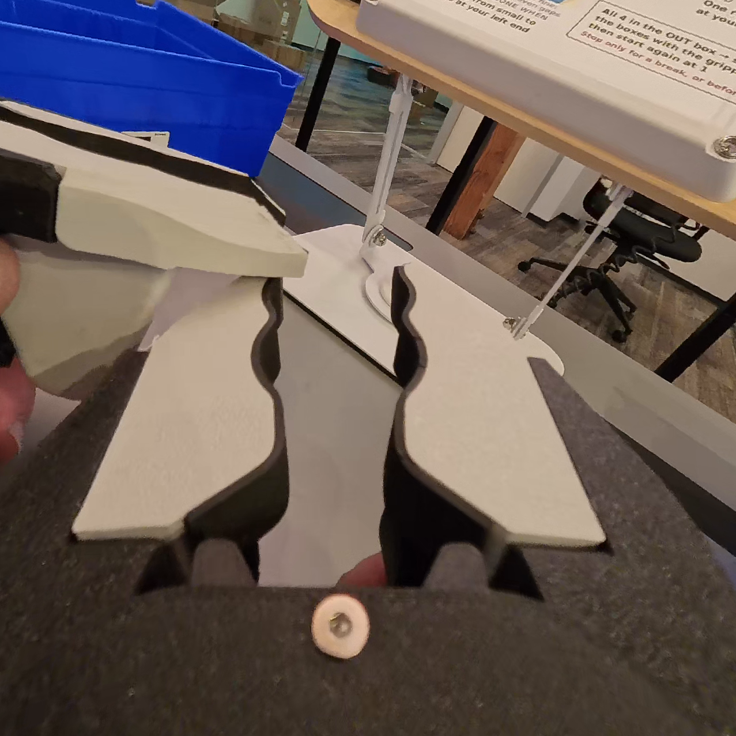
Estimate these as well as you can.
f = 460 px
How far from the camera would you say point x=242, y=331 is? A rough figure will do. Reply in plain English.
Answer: The depth at point x=242, y=331 is 4 inches.
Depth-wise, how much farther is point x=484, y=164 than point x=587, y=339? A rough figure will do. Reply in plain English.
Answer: In this image, point x=484, y=164 is behind point x=587, y=339 by roughly 79 inches.
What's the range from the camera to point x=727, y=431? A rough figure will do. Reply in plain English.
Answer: Judging by eye, point x=727, y=431 is 16 inches from the camera.
